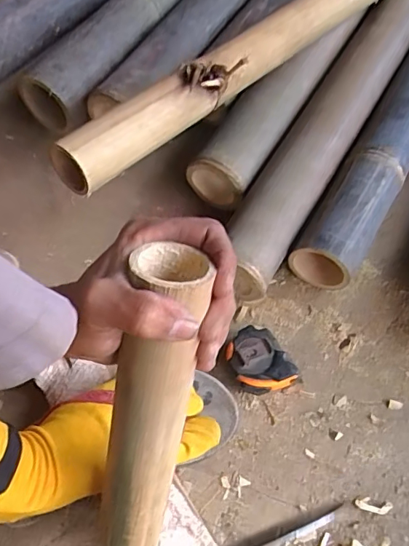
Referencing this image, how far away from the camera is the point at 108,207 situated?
0.646m

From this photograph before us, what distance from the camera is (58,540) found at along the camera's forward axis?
440 mm

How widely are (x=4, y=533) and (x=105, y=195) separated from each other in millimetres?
396

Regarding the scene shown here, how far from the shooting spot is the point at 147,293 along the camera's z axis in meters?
0.244

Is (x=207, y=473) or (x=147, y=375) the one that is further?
(x=207, y=473)

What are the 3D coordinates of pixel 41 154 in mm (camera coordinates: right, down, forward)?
(-209, -149, 677)

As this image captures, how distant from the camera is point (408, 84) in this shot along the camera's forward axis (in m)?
0.595

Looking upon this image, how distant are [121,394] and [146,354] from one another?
0.039 meters

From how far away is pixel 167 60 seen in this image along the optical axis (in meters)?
0.646

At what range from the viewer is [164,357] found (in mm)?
269

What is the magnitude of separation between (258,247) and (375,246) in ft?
0.510

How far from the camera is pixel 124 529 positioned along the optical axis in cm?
33.7

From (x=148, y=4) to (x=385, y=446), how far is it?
0.630 metres

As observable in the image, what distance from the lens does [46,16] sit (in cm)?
75.4

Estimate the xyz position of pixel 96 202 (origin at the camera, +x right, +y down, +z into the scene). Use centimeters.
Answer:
(-13.4, -8.6, 64.6)

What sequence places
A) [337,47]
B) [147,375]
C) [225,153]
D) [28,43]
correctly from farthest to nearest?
[28,43] → [337,47] → [225,153] → [147,375]

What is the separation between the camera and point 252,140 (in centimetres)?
57.5

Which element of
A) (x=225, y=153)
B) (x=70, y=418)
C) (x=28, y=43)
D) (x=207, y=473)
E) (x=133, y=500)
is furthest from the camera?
(x=28, y=43)

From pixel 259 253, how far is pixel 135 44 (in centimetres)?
33.1

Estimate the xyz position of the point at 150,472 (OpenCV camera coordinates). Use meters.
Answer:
(-0.035, 0.129, 0.311)

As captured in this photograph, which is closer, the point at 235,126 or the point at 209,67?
the point at 209,67

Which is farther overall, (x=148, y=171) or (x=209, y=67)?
(x=148, y=171)

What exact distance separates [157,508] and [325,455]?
0.203 metres
